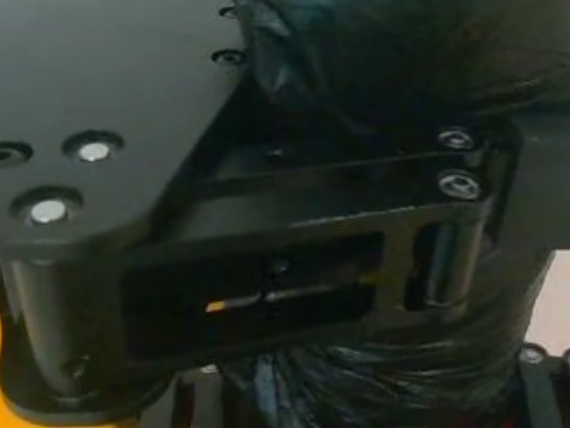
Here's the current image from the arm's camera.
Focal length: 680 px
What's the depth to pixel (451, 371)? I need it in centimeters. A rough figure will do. 12 cm
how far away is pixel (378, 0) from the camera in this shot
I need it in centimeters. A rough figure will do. 8 cm
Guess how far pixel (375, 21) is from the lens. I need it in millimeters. 83 mm
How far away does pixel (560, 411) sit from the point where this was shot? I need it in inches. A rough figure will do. 5 in
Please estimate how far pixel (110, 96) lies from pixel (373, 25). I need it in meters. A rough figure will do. 0.04 m
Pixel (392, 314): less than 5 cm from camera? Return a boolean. false
